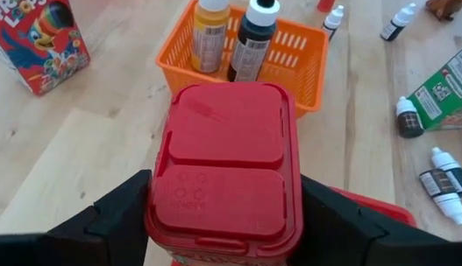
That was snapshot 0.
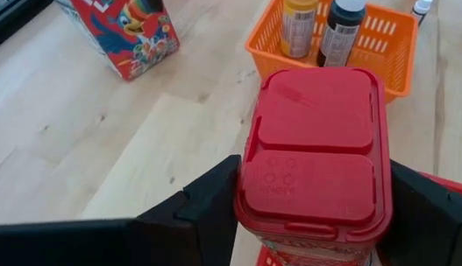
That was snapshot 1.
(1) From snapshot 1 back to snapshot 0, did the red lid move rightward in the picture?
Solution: No.
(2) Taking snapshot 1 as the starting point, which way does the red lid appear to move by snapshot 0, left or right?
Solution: Left.
